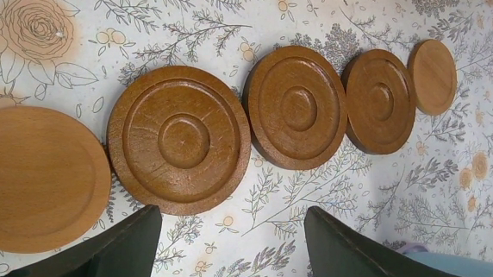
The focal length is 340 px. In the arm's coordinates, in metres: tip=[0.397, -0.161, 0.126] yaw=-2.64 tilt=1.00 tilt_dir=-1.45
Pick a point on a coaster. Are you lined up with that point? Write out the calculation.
Coaster: pixel (179, 139)
Going straight down, the gripper lands at: (161, 199)
Gap right in the image ≈ 0.014 m
Gap up in the image ≈ 0.044 m
Image right, in the arm's axes = (cos(yaw), sin(yaw)) = (cos(-2.64), sin(-2.64)) = (-0.877, -0.481)
Image up, in the arm's axes = (-sin(yaw), cos(yaw)) = (0.481, -0.877)
Move = gap right · image right + gap up · image up = 0.014 · (-0.877, -0.481) + 0.044 · (0.481, -0.877) = (0.009, -0.045) m
Goal = tip + move = (0.397, -0.161) + (0.009, -0.045) = (0.406, -0.206) m
Length of the move = √(0.009² + (-0.045)²) = 0.046 m
Lined up (within 0.02 m)? 0.046 ≥ 0.02, so no
